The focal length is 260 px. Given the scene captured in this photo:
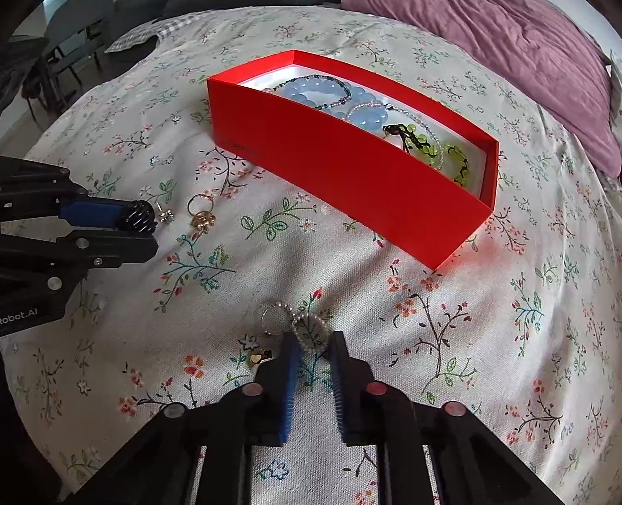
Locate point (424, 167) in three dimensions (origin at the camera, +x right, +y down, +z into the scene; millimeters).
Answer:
(48, -37, 99)

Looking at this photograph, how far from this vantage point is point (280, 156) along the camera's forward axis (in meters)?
0.148

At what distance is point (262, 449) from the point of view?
0.278ft

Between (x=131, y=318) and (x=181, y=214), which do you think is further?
(x=181, y=214)

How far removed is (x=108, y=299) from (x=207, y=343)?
67mm

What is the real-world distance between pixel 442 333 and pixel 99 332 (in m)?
0.186

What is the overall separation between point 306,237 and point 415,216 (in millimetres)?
59

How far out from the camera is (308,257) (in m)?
0.136

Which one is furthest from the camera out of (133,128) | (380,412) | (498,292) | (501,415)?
(133,128)

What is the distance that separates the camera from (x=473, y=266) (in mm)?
140

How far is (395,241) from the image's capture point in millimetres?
142

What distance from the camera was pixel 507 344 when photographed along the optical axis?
11.6 centimetres

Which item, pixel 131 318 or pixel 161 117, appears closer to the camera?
pixel 131 318

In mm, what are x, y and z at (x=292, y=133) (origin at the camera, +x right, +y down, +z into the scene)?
(-10, -65, 129)

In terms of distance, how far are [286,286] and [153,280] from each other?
2.92 inches

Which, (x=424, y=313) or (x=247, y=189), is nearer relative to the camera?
(x=424, y=313)

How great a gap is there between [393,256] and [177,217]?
0.430ft

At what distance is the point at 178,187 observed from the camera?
155 millimetres

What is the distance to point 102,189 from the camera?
152 mm

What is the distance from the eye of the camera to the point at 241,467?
0.144 feet

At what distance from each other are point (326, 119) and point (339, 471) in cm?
16.0

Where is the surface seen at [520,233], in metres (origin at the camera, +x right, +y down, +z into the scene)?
(0.173, -0.020, 0.161)

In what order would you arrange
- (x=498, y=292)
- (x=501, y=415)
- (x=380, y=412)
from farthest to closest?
(x=498, y=292) → (x=501, y=415) → (x=380, y=412)
